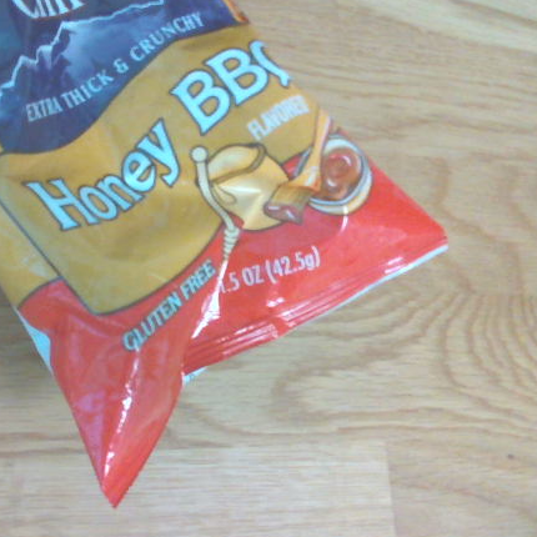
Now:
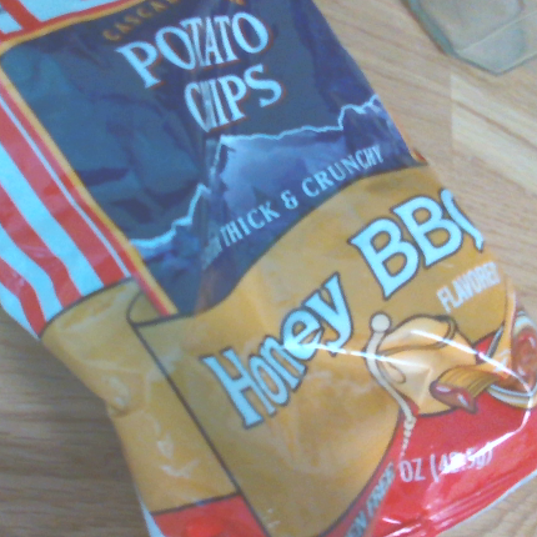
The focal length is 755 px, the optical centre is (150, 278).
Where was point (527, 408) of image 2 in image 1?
[344, 214]
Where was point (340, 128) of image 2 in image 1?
[160, 2]
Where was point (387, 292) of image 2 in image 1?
[204, 129]
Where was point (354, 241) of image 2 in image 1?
[173, 92]
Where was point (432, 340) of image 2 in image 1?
[245, 164]
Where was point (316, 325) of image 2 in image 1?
[147, 162]
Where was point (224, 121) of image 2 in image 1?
[64, 11]
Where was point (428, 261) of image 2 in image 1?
[238, 100]
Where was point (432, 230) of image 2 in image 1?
[241, 75]
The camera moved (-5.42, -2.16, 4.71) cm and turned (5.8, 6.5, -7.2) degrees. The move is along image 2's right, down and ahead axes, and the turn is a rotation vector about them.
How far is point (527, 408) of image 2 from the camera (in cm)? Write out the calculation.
Match in image 1: (344, 214)
Lens distortion: small
With the camera's turn undone = (344, 214) rotated by (-5.8, -6.5, 7.2) degrees = (256, 310)
Disparity in x = 256 - 527 = -271 px
Pixels from centre = 256 - 150 = 106 px
Depth = (focal length · move right - pixels from centre · move ahead) / disparity = (755 · (-5.42) - 106 · 4.71) / (-271) = (-4092.1 - 499.26) / (-271) = -4591.36 / (-271) = 16.9 cm
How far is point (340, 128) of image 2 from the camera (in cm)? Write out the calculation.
Match in image 1: (160, 2)
Lens distortion: small
With the camera's turn undone = (160, 2) rotated by (-5.8, -6.5, 7.2) degrees = (104, 83)
Disparity in x = 104 - 340 = -236 px
Pixels from centre = 104 - 150 = -46 px
Depth = (focal length · move right - pixels from centre · move ahead) / disparity = (755 · (-5.42) - (-46) · 4.71) / (-236) = (-4092.1 - (-216.66)) / (-236) = -3875.44 / (-236) = 16.4 cm
